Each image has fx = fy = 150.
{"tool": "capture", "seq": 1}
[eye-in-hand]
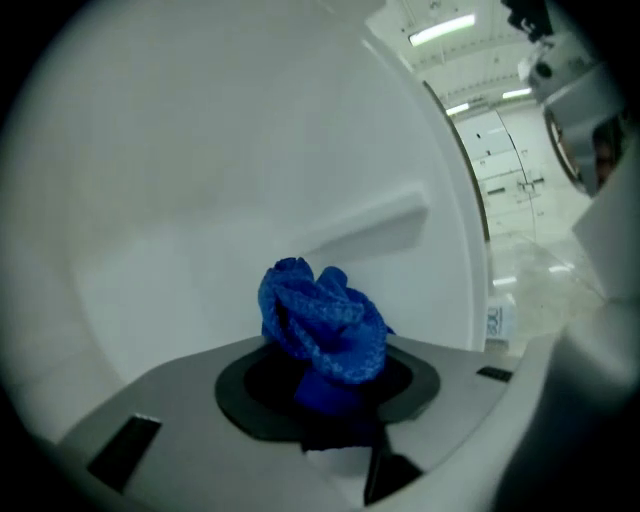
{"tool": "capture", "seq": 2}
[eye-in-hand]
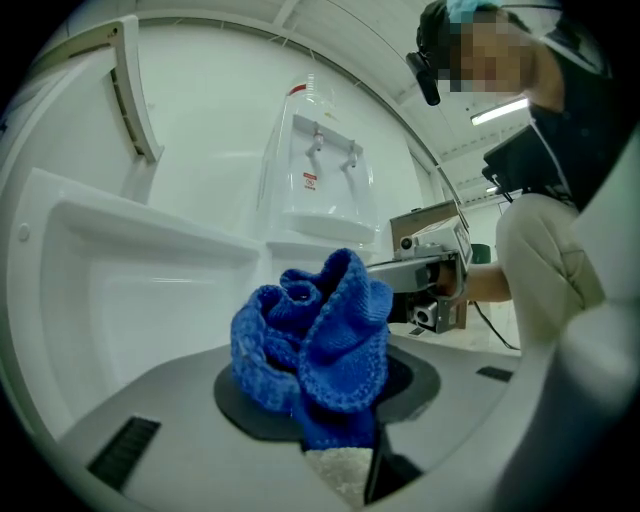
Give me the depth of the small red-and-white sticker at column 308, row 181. Close to 0.329 m.
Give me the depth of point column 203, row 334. That's 0.157 m.
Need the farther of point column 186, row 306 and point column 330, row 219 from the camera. Point column 330, row 219 is deeper.
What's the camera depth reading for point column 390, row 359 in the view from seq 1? The camera is 0.062 m from point column 390, row 359 in the view from seq 1.
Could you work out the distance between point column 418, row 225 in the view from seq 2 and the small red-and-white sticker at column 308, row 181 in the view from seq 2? Somewhere around 0.838 m.
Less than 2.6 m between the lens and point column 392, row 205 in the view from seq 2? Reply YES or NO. YES
